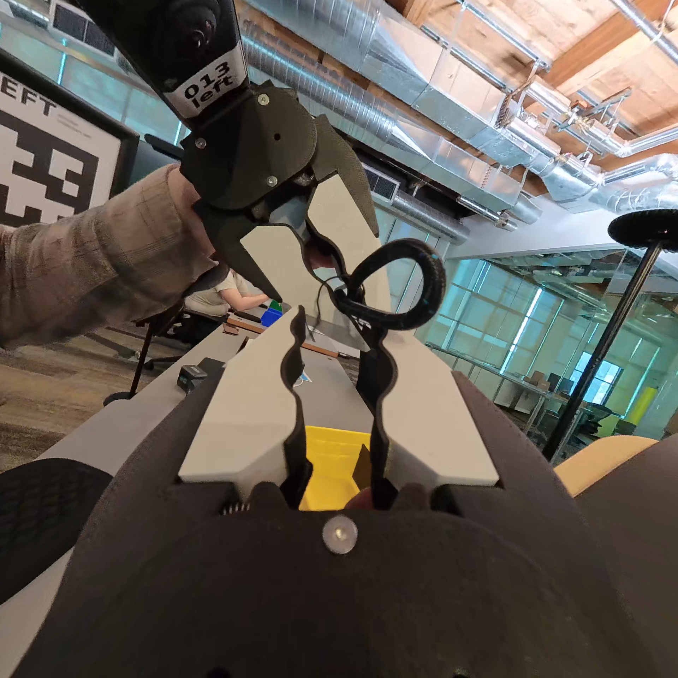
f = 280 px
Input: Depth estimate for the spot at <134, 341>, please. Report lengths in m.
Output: It's about 2.697 metres away.
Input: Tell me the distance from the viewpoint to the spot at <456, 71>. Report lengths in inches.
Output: 87.6 inches.
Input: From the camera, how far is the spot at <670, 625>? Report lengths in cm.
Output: 21.1 centimetres.
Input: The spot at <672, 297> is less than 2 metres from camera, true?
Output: no
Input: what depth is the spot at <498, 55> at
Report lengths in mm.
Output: Estimated at 2434 millimetres.
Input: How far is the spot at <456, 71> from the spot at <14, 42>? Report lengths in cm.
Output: approx 533.7 centimetres
